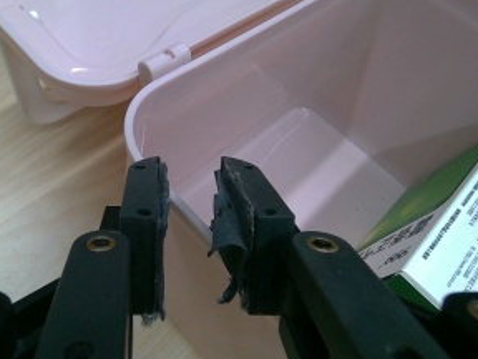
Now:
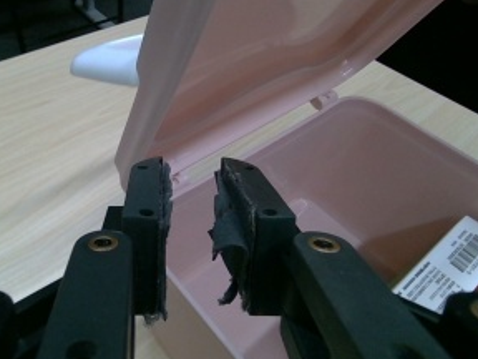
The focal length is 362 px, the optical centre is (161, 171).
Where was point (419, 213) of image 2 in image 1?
[453, 117]
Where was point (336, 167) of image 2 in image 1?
[352, 63]
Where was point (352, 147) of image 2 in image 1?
[379, 35]
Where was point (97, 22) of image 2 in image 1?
out of view
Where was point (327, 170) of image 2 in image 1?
[341, 69]
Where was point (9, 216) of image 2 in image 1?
out of view
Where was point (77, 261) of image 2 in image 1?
on the gripper
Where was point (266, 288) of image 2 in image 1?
on the gripper
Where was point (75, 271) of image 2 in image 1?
on the gripper
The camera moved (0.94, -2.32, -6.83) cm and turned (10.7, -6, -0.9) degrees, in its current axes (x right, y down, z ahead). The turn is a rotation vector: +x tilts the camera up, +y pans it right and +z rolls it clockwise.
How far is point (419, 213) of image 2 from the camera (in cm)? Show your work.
In image 1: (453, 117)
Lens distortion: small
With the camera's turn undone = (453, 117) rotated by (-10.7, 6, 0.9) degrees = (519, 188)
Shift in x = 519 - 419 = 100 px
Pixels from centre = 519 - 161 = 358 px
Depth = (focal length * move right - pixels from centre * move ahead) / shift = (362 * 0.94 - 358 * (-6.83)) / 100 = (340.28 - (-2445.14)) / 100 = 2785.42 / 100 = 27.9 cm
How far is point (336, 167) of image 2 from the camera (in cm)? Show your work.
In image 1: (352, 63)
Lens distortion: small
With the camera's turn undone = (352, 63) rotated by (-10.7, 6, 0.9) degrees = (396, 132)
Shift in x = 396 - 336 = 60 px
Pixels from centre = 396 - 161 = 235 px
Depth = (focal length * move right - pixels from centre * move ahead) / shift = (362 * 0.94 - 235 * (-6.83)) / 60 = (340.28 - (-1605.05)) / 60 = 1945.33 / 60 = 32.4 cm
